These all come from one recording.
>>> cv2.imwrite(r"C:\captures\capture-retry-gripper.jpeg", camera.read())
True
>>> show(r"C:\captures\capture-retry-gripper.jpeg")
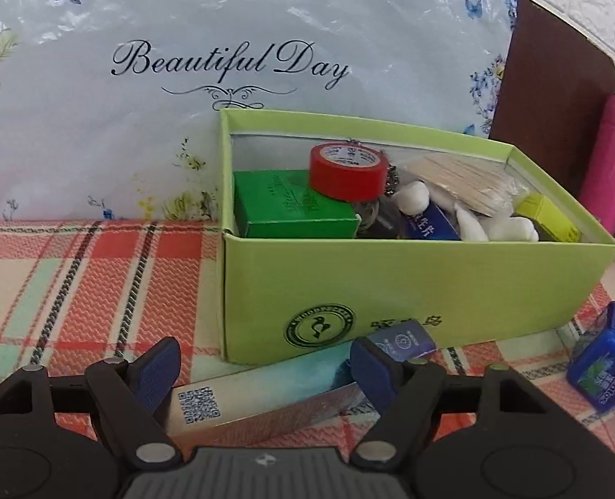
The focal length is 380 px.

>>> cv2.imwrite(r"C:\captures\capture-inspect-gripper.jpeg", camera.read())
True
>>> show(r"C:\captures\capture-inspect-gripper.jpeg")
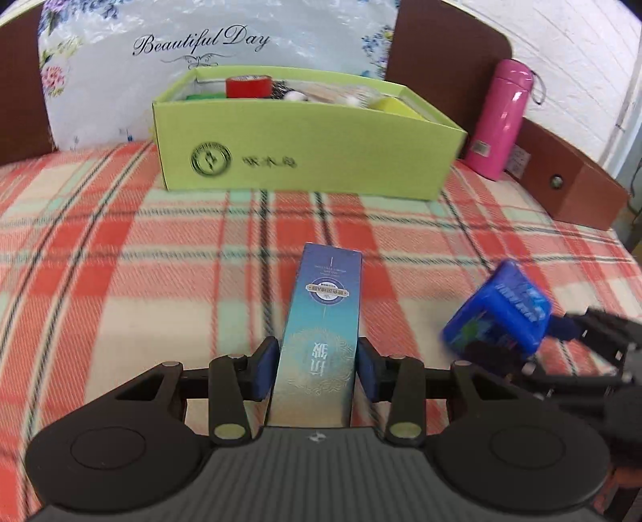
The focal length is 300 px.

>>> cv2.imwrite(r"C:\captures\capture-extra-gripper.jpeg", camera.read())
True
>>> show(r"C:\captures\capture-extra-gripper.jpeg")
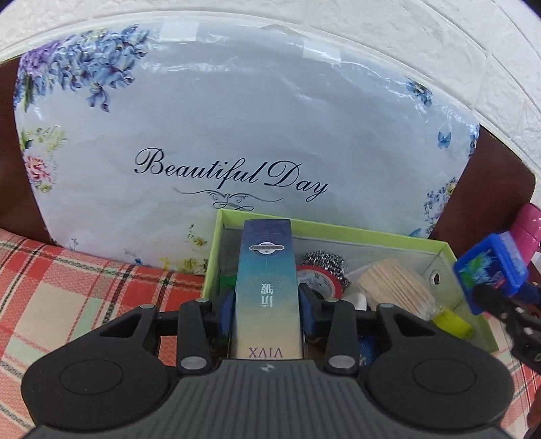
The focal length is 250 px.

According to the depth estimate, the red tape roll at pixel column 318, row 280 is 7.4 inches from the camera.
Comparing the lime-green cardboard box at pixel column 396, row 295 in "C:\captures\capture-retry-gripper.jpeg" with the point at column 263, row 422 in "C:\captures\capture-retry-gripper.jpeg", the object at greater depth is the lime-green cardboard box at pixel column 396, row 295 in "C:\captures\capture-retry-gripper.jpeg".
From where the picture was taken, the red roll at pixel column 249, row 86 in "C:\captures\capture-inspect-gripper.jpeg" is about 9.3 inches away.
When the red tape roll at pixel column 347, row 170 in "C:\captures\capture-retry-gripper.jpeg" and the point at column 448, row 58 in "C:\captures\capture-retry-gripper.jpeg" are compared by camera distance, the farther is the point at column 448, row 58 in "C:\captures\capture-retry-gripper.jpeg".
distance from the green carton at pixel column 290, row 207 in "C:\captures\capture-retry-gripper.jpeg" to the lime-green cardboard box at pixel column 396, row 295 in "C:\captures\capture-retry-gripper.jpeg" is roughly 2.8 inches
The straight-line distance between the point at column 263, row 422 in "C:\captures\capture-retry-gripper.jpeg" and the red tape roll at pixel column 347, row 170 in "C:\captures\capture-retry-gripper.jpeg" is 5.3 inches.
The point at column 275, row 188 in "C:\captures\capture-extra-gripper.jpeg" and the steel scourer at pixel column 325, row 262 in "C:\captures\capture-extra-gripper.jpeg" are 3.1 inches apart.
